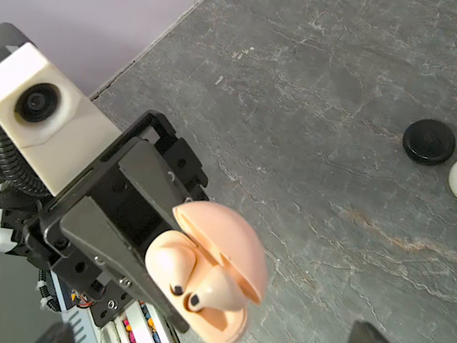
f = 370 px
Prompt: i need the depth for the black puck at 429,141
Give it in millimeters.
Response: 400 millimeters.

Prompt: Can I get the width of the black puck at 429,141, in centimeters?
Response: 5.1 centimeters, roughly.

